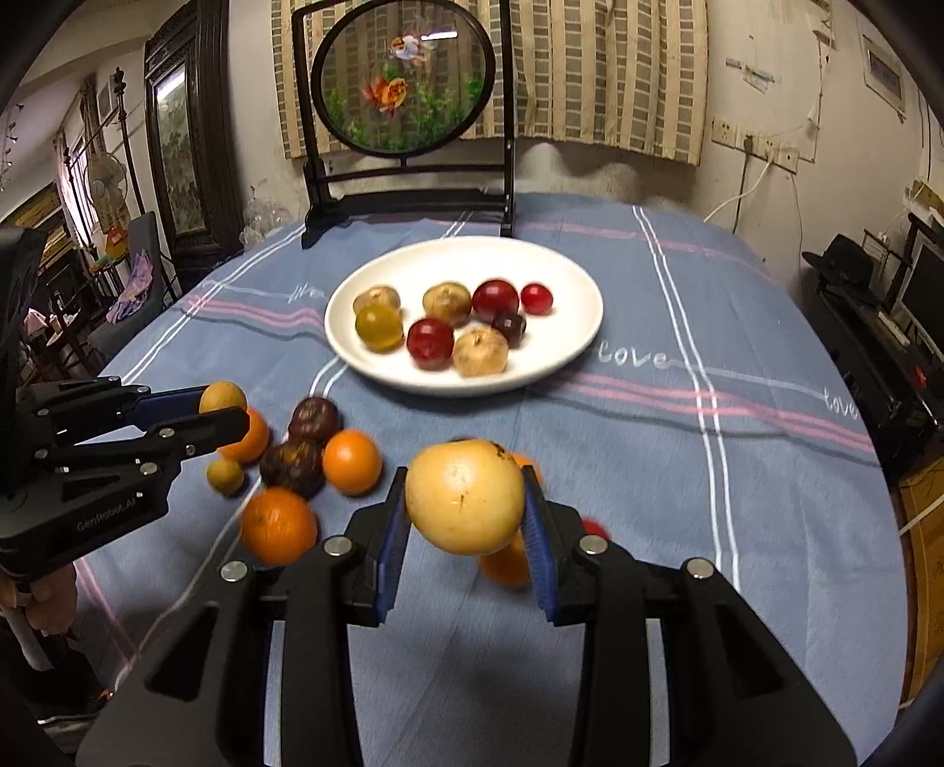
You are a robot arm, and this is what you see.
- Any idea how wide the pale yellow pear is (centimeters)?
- 3.4 cm
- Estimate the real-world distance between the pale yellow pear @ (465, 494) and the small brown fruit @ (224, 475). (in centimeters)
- 20.5 cm
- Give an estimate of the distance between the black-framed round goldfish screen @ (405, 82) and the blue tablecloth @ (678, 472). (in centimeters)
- 60.4 cm
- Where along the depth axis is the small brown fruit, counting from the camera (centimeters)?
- 20.5 cm
